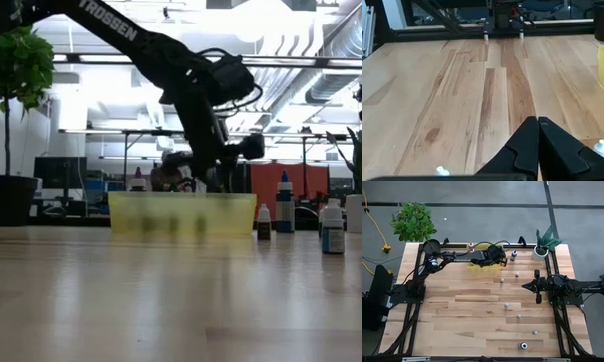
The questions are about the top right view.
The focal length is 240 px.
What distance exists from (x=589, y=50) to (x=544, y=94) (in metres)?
0.263

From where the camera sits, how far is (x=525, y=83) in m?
0.466

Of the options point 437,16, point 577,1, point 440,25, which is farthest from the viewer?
point 577,1

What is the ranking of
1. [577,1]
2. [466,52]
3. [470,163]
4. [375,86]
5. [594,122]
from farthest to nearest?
1. [577,1]
2. [466,52]
3. [375,86]
4. [594,122]
5. [470,163]

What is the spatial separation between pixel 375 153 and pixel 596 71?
43.0cm

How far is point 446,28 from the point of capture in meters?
0.796

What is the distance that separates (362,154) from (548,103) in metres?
0.284

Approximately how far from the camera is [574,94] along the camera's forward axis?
408 mm

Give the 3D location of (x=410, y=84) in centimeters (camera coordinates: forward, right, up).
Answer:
(50.6, -14.6, 1.1)

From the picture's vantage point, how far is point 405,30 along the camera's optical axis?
32.12 inches

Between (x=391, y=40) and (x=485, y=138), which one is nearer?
(x=485, y=138)

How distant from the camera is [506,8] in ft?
2.289

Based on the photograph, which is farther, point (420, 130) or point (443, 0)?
point (443, 0)

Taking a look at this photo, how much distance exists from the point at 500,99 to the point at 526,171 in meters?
0.364

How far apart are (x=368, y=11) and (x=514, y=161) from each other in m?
0.791

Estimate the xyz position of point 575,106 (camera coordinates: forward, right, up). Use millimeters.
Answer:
(377, 156, -26)

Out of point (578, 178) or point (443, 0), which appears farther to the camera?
point (443, 0)

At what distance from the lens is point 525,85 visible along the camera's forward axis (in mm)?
458

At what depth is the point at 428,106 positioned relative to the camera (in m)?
0.426

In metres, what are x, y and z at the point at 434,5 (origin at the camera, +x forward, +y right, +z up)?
(0.770, -0.149, 0.272)

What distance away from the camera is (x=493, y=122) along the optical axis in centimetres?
36.5

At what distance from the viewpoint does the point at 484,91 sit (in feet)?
1.491

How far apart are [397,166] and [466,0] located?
0.963 meters
